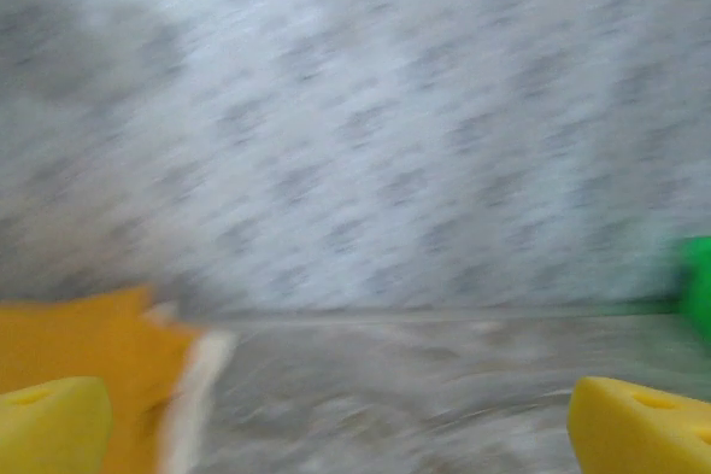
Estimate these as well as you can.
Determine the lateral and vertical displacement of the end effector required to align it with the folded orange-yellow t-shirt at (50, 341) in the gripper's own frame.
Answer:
25.4 centimetres to the left / 20.0 centimetres down.
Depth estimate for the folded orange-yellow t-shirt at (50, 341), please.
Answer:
41.5 centimetres.
